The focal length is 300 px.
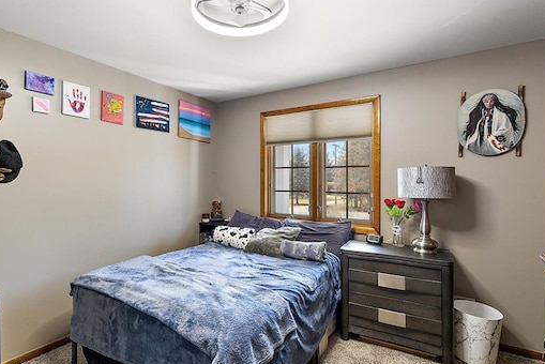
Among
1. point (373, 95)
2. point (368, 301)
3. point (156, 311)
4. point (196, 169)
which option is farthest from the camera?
point (196, 169)

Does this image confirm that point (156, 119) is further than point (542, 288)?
Yes

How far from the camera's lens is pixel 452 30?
235 centimetres

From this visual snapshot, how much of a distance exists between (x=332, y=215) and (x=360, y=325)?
1204 mm

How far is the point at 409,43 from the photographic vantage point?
8.35ft

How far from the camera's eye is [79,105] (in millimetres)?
2592

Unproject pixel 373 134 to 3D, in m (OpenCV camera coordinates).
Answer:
(1.03, -0.49, 3.18)

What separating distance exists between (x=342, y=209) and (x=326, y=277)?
1.10 m

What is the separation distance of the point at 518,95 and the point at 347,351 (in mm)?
2511

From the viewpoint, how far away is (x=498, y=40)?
252 cm

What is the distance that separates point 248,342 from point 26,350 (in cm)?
207

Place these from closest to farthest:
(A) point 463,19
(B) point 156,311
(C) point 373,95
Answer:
(B) point 156,311 < (A) point 463,19 < (C) point 373,95

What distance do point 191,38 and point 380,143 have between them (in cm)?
206

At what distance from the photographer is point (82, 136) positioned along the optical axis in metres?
2.63

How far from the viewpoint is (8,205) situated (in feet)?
7.01

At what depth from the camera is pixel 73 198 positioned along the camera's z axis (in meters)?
2.54

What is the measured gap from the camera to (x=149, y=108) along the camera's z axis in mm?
3238

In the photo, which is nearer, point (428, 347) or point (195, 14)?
point (195, 14)

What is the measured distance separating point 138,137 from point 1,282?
5.62ft

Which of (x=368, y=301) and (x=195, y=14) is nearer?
(x=195, y=14)

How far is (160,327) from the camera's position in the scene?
1.58 meters

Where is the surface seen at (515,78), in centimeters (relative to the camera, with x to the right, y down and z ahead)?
(198, -85, 262)

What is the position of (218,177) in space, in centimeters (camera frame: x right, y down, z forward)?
(-78, -7, 421)
